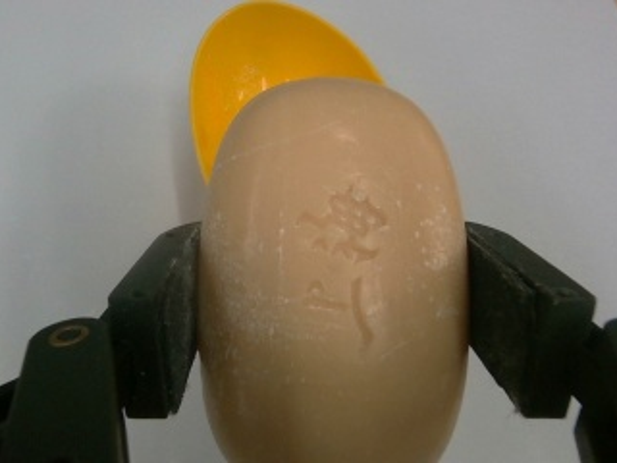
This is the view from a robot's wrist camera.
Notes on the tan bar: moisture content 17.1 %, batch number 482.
Q1. Depth reading at the point @ [265, 66]?
A1. 16.8 centimetres

Q2. Which of these is closer to the viewer: the surface at [164, 205] or the surface at [255, 49]?
A2. the surface at [255, 49]

Q3. Along the viewing direction, how far away is the soap bar @ [336, 269]?
A3. 6.8 centimetres

Q4. Looking at this photo, is the surface at [83, 112] or the surface at [486, 292] farther from where the picture was taken?
A4. the surface at [83, 112]

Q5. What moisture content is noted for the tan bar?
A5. 17.1 %

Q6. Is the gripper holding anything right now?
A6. Yes, it has a tan, rounded bar that looks like soap between its dark fingers.

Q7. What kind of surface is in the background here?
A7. It is a plain, pale grey or white surface.

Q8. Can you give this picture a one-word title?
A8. Soap

